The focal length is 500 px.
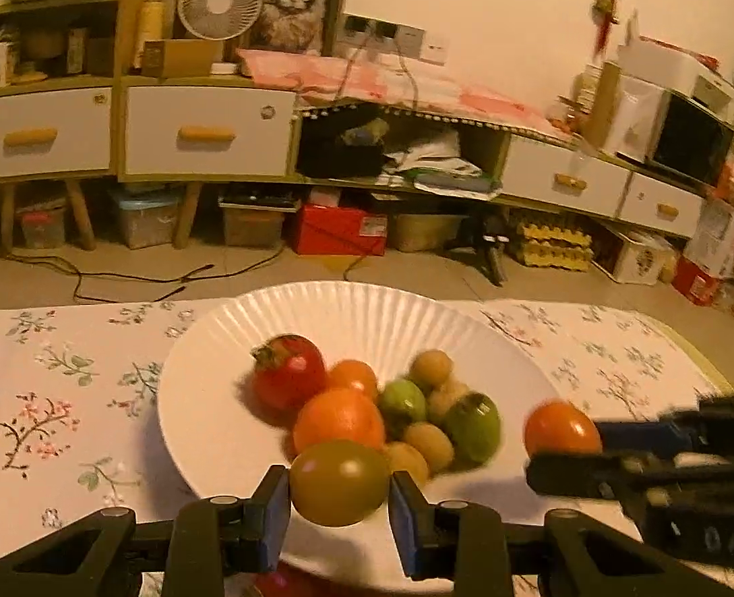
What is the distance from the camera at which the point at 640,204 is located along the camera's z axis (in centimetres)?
143.6

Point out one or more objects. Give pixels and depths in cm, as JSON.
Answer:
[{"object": "red tomato", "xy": [296, 592], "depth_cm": 15.3}, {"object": "olive-yellow tomato", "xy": [338, 482], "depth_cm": 13.9}]

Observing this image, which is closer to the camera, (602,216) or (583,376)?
(583,376)

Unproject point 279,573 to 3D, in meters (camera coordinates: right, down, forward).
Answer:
(-0.031, 0.097, 0.158)

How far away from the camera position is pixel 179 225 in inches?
43.56

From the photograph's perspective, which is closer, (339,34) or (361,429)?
(361,429)

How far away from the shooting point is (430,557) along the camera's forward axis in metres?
0.096

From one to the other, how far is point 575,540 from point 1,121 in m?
1.164

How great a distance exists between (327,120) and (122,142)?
1.450 ft

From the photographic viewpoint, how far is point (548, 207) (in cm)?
135.3

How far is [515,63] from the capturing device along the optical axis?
1.378m

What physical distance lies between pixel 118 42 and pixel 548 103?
1241mm

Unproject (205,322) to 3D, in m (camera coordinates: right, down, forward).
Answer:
(-0.086, 0.012, 0.259)

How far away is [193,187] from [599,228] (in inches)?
48.33

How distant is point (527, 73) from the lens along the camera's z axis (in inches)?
55.26

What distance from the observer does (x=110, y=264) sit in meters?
1.014

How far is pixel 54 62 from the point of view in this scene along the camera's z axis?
0.902 m

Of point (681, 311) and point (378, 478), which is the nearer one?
point (378, 478)
